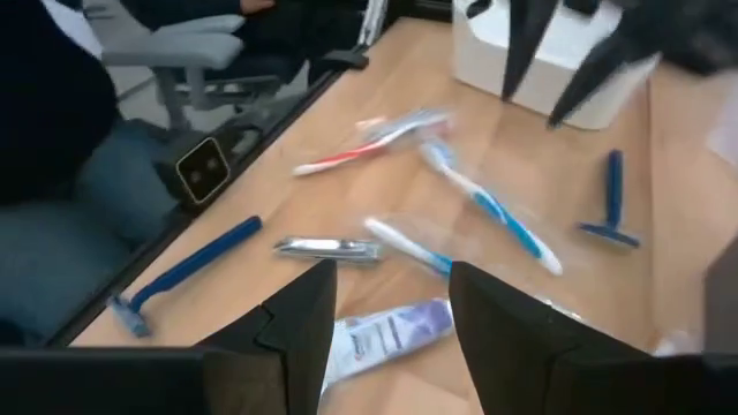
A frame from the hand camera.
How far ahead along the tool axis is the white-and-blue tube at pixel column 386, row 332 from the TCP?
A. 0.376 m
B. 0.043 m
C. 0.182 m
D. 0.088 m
D
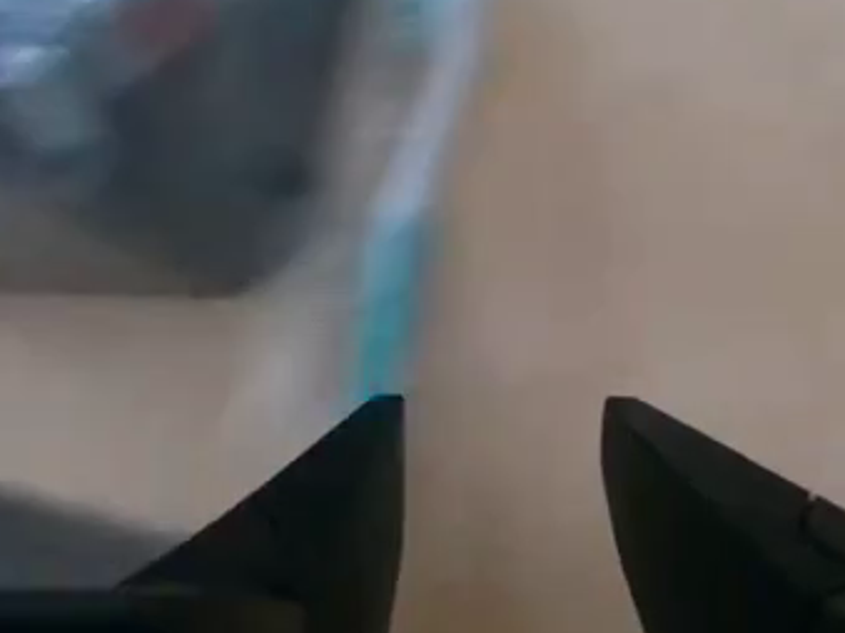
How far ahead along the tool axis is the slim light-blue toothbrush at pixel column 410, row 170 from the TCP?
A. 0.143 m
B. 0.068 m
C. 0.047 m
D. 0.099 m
B
